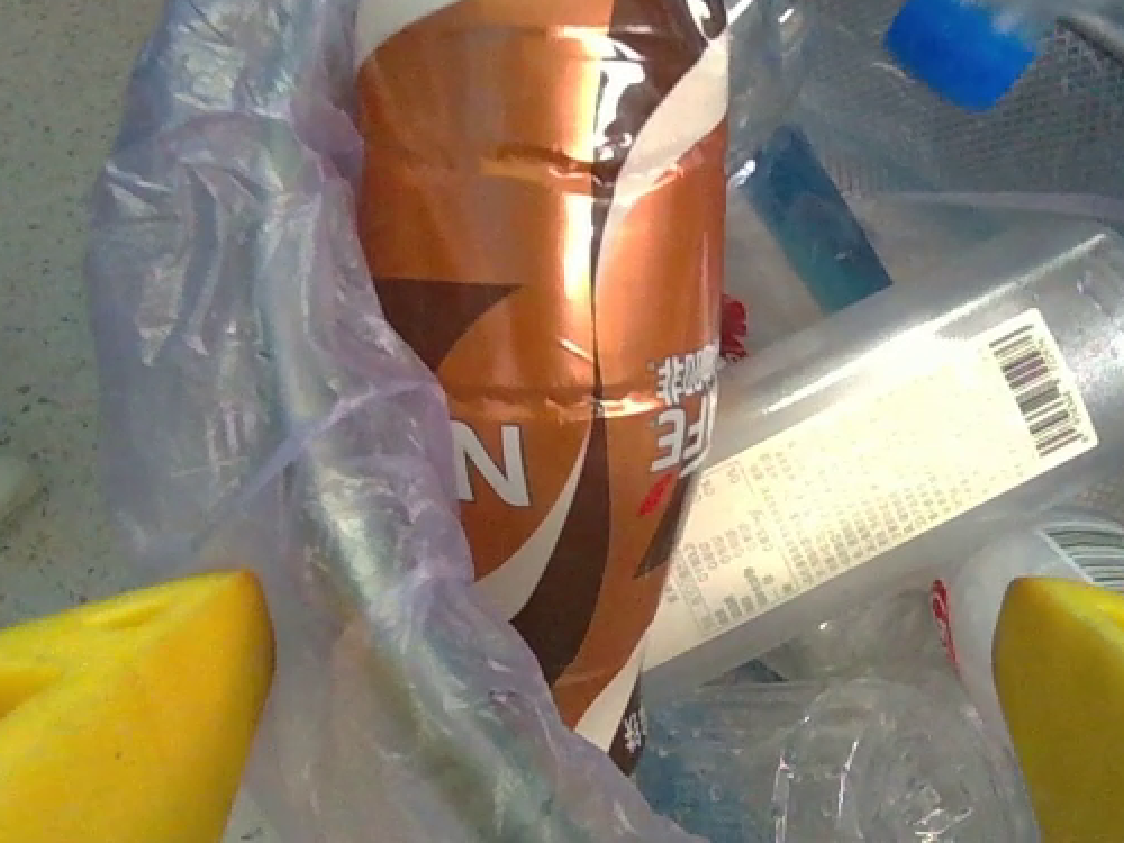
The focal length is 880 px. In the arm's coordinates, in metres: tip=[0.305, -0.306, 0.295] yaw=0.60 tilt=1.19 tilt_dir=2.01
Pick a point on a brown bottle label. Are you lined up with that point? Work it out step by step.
Brown bottle label: pixel (540, 282)
Spot straight below the gripper: below the picture
Offset right in the picture ≈ -0.013 m
Offset up in the picture ≈ 0.044 m
Picture right, in the arm's axes = (cos(yaw), sin(yaw)) = (cos(0.60), sin(0.60)) = (0.825, 0.565)
Picture up, in the arm's axes = (-sin(yaw), cos(yaw)) = (-0.565, 0.825)
Move = offset right * picture right + offset up * picture up = -0.013 * (0.825, 0.565) + 0.044 * (-0.565, 0.825) = (-0.036, 0.029) m
Target = tip + move = (0.305, -0.306) + (-0.036, 0.029) = (0.269, -0.277) m
Length of the move = sqrt((-0.036)^2 + 0.029^2) = 0.046 m
Lined up (within 0.02 m)? 0.046 >= 0.02, so no
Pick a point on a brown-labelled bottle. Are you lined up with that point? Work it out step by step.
Brown-labelled bottle: pixel (540, 327)
Spot straight below the gripper: below the picture
Offset right in the picture ≈ -0.010 m
Offset up in the picture ≈ 0.040 m
Picture right, in the arm's axes = (cos(yaw), sin(yaw)) = (cos(0.60), sin(0.60)) = (0.825, 0.565)
Picture up, in the arm's axes = (-sin(yaw), cos(yaw)) = (-0.565, 0.825)
Move = offset right * picture right + offset up * picture up = -0.010 * (0.825, 0.565) + 0.040 * (-0.565, 0.825) = (-0.031, 0.027) m
Target = tip + move = (0.305, -0.306) + (-0.031, 0.027) = (0.274, -0.279) m
Length of the move = sqrt((-0.031)^2 + 0.027^2) = 0.041 m
Lined up (within 0.02 m)? 0.041 >= 0.02, so no
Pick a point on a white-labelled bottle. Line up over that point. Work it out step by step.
White-labelled bottle: pixel (911, 461)
Spot straight below the gripper: below the picture
Offset right in the picture ≈ 0.079 m
Offset up in the picture ≈ 0.056 m
Picture right, in the arm's axes = (cos(yaw), sin(yaw)) = (cos(0.60), sin(0.60)) = (0.825, 0.565)
Picture up, in the arm's axes = (-sin(yaw), cos(yaw)) = (-0.565, 0.825)
Move = offset right * picture right + offset up * picture up = 0.079 * (0.825, 0.565) + 0.056 * (-0.565, 0.825) = (0.034, 0.091) m
Target = tip + move = (0.305, -0.306) + (0.034, 0.091) = (0.339, -0.215) m
Length of the move = sqrt(0.034^2 + 0.091^2) = 0.097 m
Lined up already (within 0.02 m)? 0.097 >= 0.02, so no
